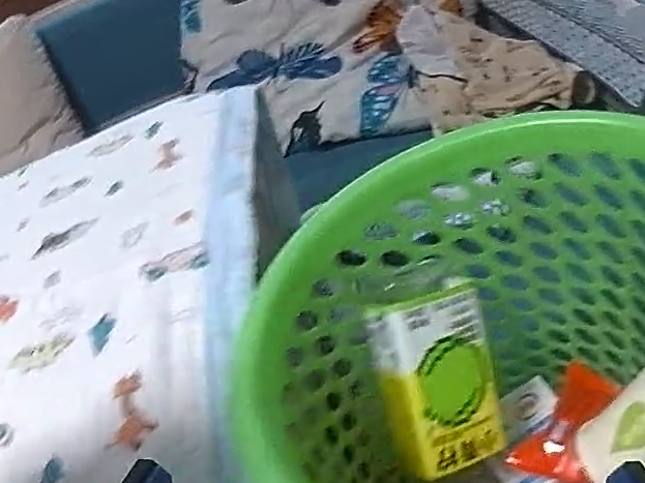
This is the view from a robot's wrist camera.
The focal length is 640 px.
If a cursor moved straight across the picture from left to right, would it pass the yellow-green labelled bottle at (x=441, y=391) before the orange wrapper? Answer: yes
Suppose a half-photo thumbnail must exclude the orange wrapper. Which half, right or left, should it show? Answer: left
